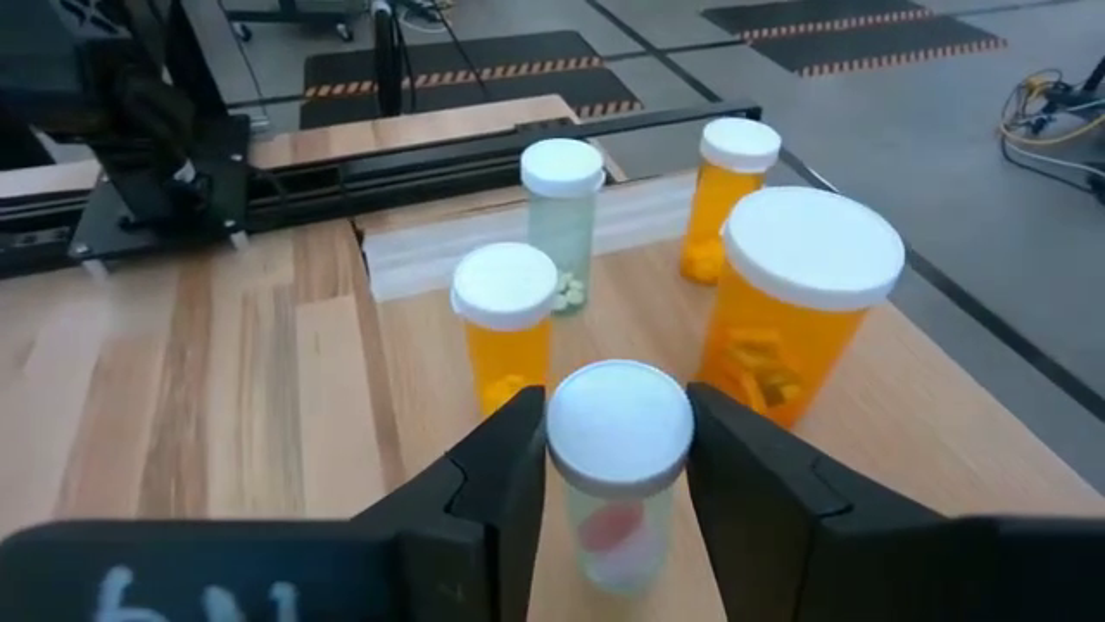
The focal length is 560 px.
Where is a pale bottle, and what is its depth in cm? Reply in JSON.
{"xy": [561, 218], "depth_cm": 18.7}
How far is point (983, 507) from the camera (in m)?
0.17
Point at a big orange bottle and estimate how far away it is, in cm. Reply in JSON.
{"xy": [793, 298], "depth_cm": 14.0}
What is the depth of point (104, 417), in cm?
35.2
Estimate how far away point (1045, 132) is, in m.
2.34
